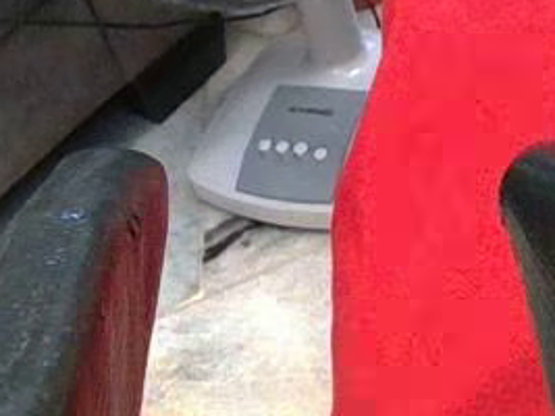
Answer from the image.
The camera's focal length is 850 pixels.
> What is the depth value of the point at column 275, row 373? Give it in inches. Format: JSON
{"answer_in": 25.8}
> Where along the depth axis is the point at column 541, row 292, counting from the camera? Give it in inches. Format: JSON
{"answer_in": 3.8}
> Nearer to camera: the point at column 136, row 28, or the point at column 159, row 175? Format: JSON
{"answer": "point at column 159, row 175"}
> Does the point at column 238, row 73 appear closer to the camera than the point at column 1, row 173 in this picture? Format: JSON
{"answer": false}
